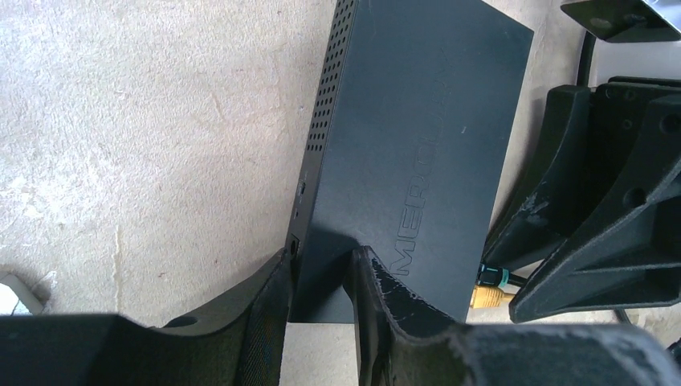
1. whats the distance gripper tips -> the yellow plug
[A] 4.4 cm [B] 7.0 cm [C] 11.0 cm [D] 2.8 cm
C
